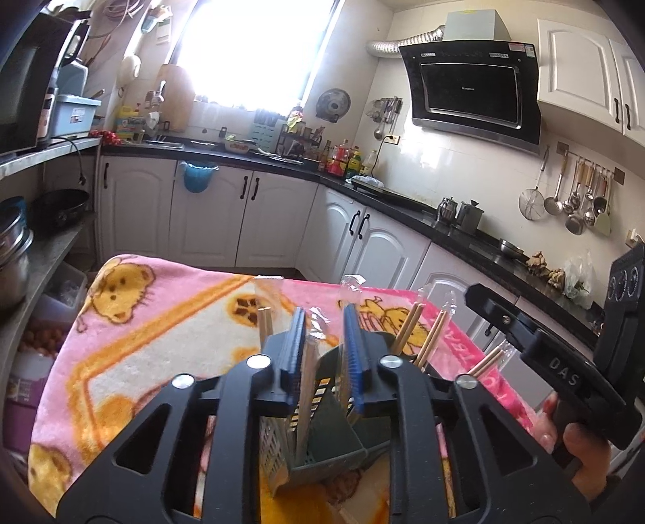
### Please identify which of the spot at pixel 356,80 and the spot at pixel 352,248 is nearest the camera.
The spot at pixel 352,248

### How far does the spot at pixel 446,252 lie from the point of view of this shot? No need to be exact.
Approximately 3 ft

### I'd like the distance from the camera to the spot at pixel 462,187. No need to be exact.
Approximately 4 ft

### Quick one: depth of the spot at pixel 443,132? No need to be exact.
Approximately 4 ft

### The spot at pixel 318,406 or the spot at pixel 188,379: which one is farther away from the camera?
The spot at pixel 318,406

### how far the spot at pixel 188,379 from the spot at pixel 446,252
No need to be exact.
Approximately 3 ft

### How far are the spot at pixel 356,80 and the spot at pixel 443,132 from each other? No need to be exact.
Approximately 3 ft

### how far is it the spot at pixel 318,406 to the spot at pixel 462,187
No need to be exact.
Approximately 5 ft

